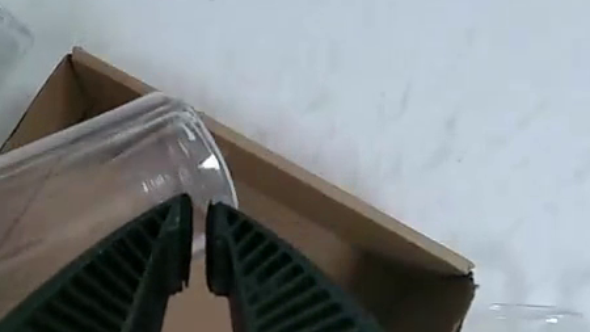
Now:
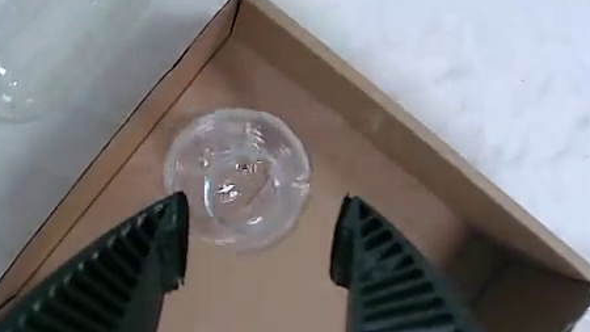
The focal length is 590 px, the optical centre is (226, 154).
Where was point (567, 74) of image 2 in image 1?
[423, 82]
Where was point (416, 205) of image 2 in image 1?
[303, 236]
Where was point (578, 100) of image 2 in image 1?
[440, 105]
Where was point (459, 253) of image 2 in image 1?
[357, 278]
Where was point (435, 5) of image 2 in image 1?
[284, 41]
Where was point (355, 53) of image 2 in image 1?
[215, 97]
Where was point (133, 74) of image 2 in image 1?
out of view
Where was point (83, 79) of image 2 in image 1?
out of view
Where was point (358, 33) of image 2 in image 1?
[214, 78]
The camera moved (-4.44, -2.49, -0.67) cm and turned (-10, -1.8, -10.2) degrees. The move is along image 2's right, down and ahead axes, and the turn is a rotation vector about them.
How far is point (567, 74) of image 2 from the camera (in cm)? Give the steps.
Same point in image 1: (423, 82)
Lens distortion: small
Without the rotation = (423, 82) rotated by (10, 1.8, 10.2) degrees = (470, 13)
Shift in x = 470 − 567 = -97 px
Pixels from centre = 470 − 226 = 244 px
Depth = (focal length × move right − pixels from centre × move ahead) / shift = (590 × (-4.44) − 244 × (-0.67)) / (-97) = (-2619.6 − (-163.48)) / (-97) = -2456.12 / (-97) = 25.3 cm
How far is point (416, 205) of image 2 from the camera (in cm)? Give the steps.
Same point in image 1: (303, 236)
Lens distortion: small
Without the rotation = (303, 236) rotated by (10, 1.8, 10.2) degrees = (314, 147)
Shift in x = 314 − 416 = -102 px
Pixels from centre = 314 − 226 = 88 px
Depth = (focal length × move right − pixels from centre × move ahead) / shift = (590 × (-4.44) − 88 × (-0.67)) / (-102) = (-2619.6 − (-58.96)) / (-102) = -2560.64 / (-102) = 25.1 cm
